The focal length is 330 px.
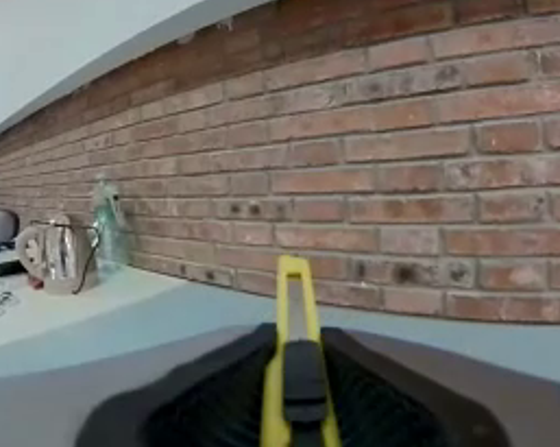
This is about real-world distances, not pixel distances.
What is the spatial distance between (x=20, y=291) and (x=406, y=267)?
93.4cm

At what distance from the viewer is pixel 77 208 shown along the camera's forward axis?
1251mm

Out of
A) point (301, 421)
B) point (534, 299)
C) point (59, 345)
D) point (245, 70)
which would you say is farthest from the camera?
point (245, 70)

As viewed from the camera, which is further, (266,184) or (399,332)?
(266,184)

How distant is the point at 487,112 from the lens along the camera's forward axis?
1.487ft

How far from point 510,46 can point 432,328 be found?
1.593ft

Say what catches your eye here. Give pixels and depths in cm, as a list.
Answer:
- kettle (51, 254): 78.4 cm
- bottle (110, 221): 94.0 cm
- yellow utility knife (295, 417): 8.5 cm

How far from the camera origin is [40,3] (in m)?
1.054

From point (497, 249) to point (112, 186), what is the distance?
0.982 metres

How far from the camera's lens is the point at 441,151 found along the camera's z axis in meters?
0.505

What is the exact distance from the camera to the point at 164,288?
33.10 inches

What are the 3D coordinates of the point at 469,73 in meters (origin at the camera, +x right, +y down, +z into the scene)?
(0.311, -0.239, 0.455)

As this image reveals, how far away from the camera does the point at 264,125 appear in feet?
2.260

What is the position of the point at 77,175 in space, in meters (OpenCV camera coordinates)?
(-0.820, -0.173, 1.217)

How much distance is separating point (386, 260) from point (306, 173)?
0.231 m

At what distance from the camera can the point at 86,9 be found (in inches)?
32.62

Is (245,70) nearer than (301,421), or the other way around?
(301,421)

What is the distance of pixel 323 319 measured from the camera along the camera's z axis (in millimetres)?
619
